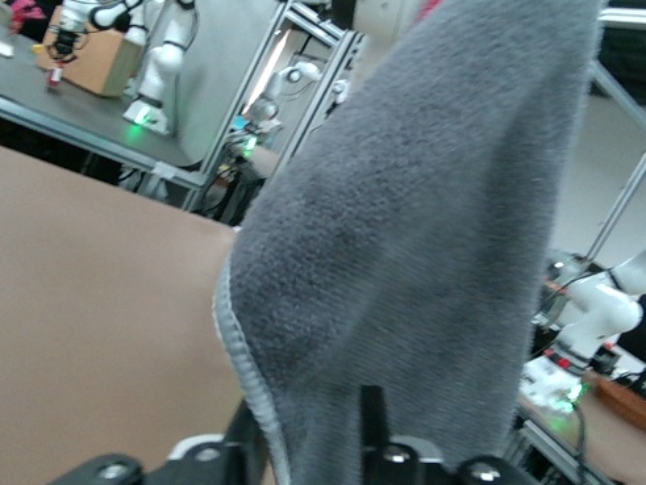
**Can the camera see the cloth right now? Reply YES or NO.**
YES

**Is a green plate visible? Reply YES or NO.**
NO

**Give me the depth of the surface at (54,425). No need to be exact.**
~55 cm

